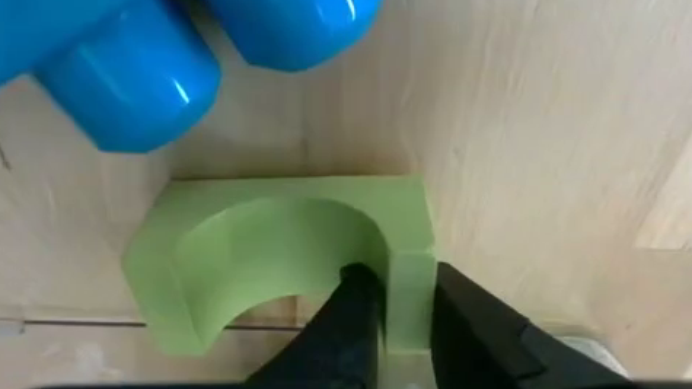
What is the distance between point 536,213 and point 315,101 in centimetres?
6.6

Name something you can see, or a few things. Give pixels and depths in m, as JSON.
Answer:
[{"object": "large blue studded brick", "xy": [165, 25], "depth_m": 0.070}, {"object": "lime-green arch-shaped plastic block", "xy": [280, 249], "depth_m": 0.110}]

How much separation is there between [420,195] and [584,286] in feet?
0.24

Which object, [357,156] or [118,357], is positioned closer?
[357,156]

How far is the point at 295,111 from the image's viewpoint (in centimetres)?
10.7

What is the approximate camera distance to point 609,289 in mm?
144

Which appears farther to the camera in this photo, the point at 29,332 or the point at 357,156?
the point at 29,332

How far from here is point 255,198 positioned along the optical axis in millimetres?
103

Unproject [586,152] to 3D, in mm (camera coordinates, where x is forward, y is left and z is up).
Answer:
(117, -60, 10)

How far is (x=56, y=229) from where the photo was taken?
0.12 meters

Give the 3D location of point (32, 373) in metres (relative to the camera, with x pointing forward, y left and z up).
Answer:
(0.142, 0.095, -0.054)

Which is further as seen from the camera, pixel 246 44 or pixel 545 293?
pixel 545 293

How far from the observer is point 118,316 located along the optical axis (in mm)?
134

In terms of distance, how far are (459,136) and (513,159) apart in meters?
0.02

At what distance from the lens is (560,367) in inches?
2.38

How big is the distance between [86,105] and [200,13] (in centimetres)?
3.3

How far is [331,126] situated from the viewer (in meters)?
0.11

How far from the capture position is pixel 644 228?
0.13 m
